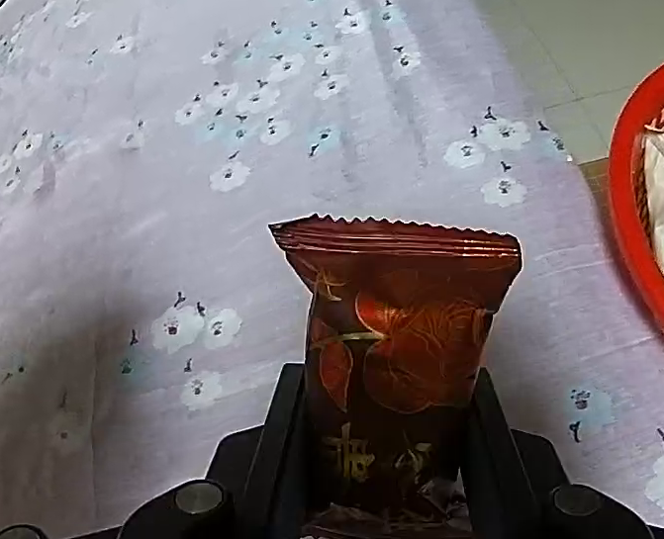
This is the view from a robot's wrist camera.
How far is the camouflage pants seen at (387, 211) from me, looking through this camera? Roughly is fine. Not visible.
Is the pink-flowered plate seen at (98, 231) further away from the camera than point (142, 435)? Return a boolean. No pink-flowered plate visible.
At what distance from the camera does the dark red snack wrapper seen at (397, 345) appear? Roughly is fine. 103 mm.
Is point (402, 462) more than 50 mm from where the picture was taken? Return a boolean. True
